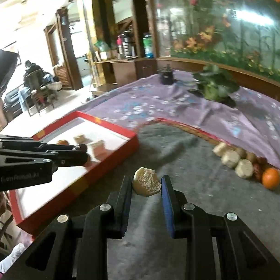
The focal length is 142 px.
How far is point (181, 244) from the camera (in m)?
0.14
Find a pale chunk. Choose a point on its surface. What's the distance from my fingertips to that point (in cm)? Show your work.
Where the fingertips would meet: pixel (145, 183), depth ≈ 12.9 cm
Pale chunk: pixel (147, 184), depth ≈ 11.2 cm
Forward = object depth − fingertip depth = 11.2 − 12.9 = -1.7 cm
Right of the fingertips ≈ 0.1 cm
Down from the fingertips ≈ -0.4 cm
Straight-line distance = √(forward² + right² + down²) = √((-1.7)² + 0.1² + (-0.4)²) = 1.7 cm
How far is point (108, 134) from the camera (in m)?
0.31
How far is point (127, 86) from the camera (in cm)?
55.4
